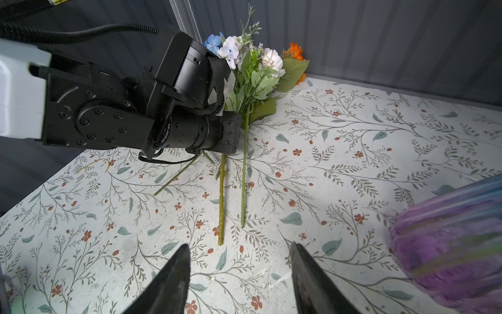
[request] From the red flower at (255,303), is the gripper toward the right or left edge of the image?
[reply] left
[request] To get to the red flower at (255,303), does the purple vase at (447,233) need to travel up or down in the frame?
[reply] down
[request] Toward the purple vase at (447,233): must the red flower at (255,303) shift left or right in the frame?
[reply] right
